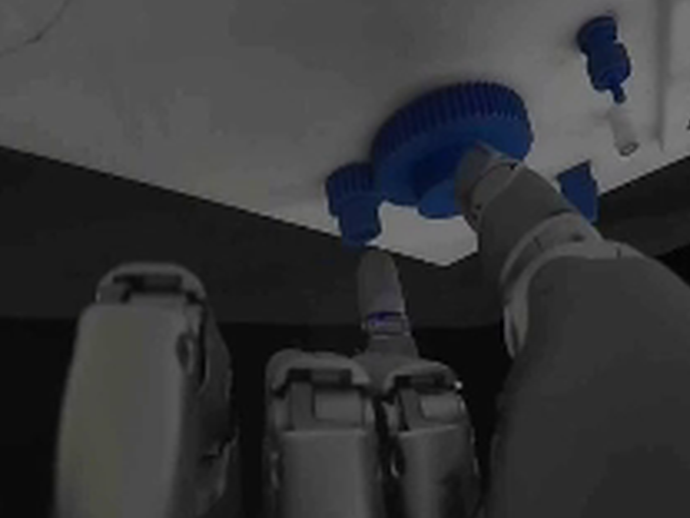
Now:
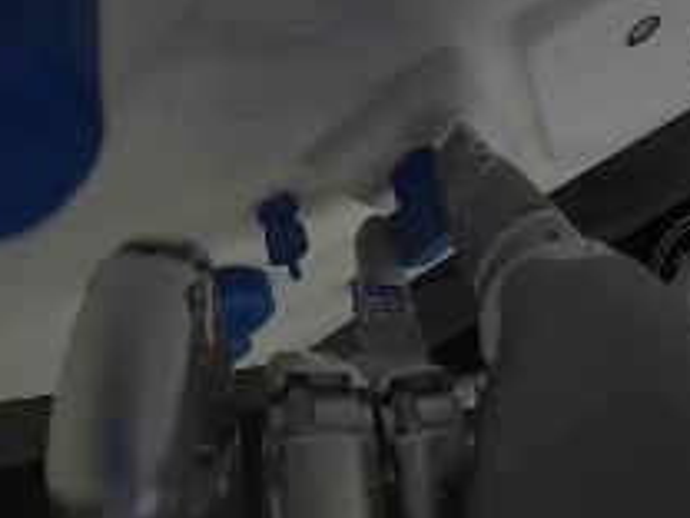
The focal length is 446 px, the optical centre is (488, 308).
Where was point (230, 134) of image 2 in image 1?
out of view
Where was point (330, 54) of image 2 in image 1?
out of view
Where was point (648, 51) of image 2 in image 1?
out of view
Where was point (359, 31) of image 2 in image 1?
out of view
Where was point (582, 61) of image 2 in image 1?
out of view
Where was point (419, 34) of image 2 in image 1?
out of view
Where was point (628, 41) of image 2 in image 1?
out of view
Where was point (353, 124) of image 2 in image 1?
out of view
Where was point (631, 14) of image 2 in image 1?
out of view
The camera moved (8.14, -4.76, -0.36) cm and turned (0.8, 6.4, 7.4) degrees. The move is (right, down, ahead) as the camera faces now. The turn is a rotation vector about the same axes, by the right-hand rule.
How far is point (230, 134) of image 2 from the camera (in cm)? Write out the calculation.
Match in image 1: out of view, so can't triangulate
Depth ≈ 9.8 cm
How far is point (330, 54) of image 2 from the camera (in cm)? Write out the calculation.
Match in image 1: out of view, so can't triangulate
Depth ≈ 9.4 cm
